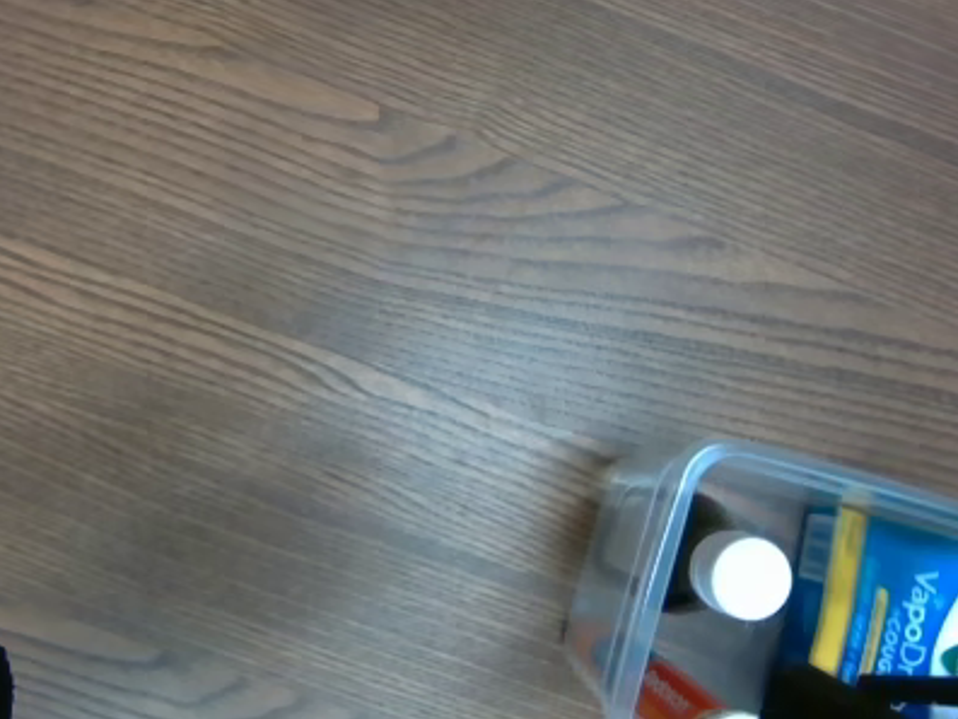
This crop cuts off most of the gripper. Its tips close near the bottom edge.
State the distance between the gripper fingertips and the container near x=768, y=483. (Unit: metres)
0.362 m
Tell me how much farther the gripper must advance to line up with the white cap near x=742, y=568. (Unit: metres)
0.154 m
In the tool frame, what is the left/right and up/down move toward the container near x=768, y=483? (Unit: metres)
0.197 m to the right / 0.136 m down
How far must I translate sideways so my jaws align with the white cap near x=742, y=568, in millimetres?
128 mm to the right
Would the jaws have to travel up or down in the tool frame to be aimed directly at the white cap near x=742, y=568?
down
